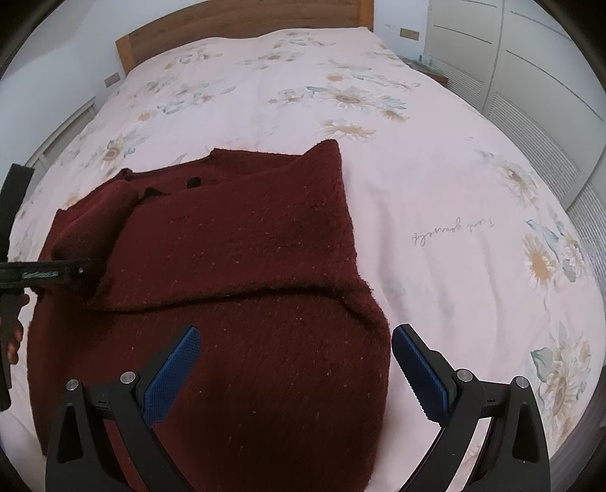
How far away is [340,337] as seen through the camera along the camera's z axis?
0.552ft

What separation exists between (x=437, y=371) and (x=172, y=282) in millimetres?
209

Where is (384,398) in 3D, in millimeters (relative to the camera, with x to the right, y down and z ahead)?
(63, 103, 141)

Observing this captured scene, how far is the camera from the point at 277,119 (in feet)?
1.171

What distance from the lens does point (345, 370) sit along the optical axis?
0.507 feet

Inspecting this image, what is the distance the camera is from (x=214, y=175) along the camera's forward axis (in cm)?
27.2

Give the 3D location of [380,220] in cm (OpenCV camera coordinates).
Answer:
(8.5, -3.8, 23.1)

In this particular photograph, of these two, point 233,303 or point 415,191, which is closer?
point 233,303

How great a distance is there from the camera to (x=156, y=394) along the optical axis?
6.1cm

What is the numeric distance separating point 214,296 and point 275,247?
0.067 metres

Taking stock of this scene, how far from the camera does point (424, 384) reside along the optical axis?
72 millimetres

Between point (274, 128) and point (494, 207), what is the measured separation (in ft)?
1.188

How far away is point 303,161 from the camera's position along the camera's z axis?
9.48 inches

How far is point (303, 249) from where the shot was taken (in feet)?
0.646

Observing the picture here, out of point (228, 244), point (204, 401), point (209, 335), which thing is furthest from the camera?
point (228, 244)

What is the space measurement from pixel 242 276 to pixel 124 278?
0.139 m

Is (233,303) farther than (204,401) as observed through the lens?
Yes

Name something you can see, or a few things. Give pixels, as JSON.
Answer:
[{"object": "wooden headboard", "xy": [242, 30]}]
